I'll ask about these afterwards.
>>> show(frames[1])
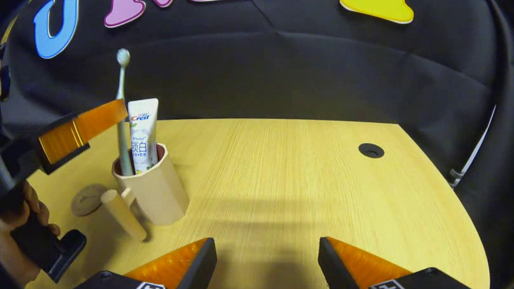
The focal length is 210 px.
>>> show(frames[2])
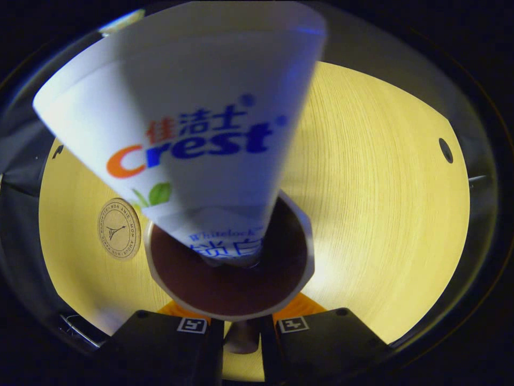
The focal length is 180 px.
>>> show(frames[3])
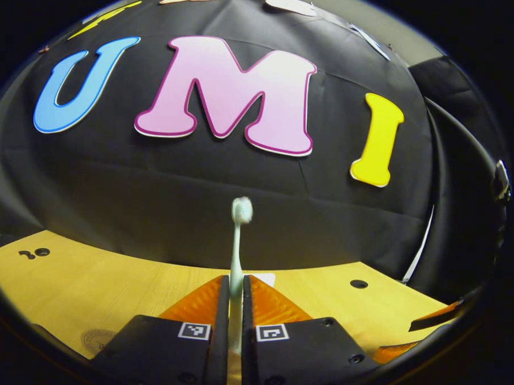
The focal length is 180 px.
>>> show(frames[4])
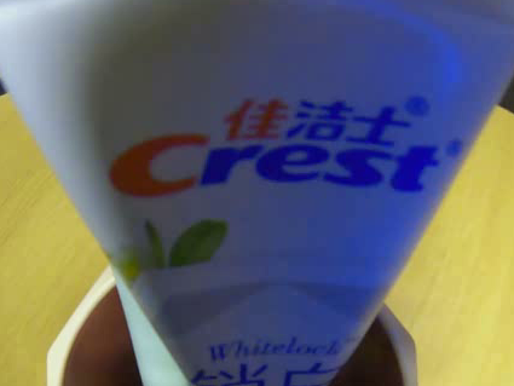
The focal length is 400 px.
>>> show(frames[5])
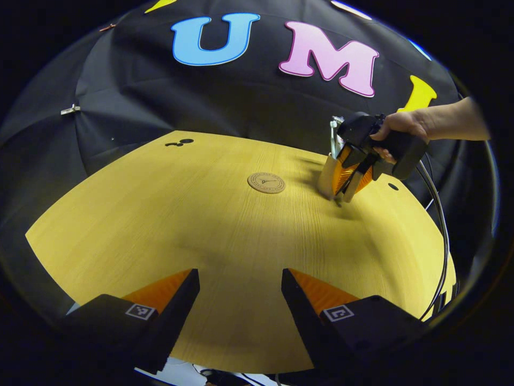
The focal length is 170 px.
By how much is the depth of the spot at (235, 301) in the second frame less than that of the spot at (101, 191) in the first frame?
21.9 cm.

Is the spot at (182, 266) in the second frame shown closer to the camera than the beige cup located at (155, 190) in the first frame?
Yes.

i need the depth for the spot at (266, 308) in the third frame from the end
8.5 cm.

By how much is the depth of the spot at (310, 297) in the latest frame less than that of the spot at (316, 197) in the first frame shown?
18.6 cm.

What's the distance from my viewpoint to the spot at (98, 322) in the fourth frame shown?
8.5 cm.

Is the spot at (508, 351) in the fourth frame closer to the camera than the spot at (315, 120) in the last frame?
Yes.

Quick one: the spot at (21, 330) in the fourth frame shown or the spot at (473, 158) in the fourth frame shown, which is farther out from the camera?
The spot at (473, 158) in the fourth frame shown.

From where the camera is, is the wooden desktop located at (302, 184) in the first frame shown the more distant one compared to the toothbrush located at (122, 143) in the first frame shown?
Yes.

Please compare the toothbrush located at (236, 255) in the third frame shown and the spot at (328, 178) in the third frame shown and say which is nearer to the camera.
The toothbrush located at (236, 255) in the third frame shown.

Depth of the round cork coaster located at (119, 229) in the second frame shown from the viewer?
17.6 cm.

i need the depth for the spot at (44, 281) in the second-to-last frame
22.6 cm.

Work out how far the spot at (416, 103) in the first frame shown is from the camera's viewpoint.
39.8 cm.

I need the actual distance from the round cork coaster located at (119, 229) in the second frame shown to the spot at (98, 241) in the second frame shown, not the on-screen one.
6.7 cm.

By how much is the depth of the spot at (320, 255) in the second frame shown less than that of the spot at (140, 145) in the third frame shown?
11.1 cm.

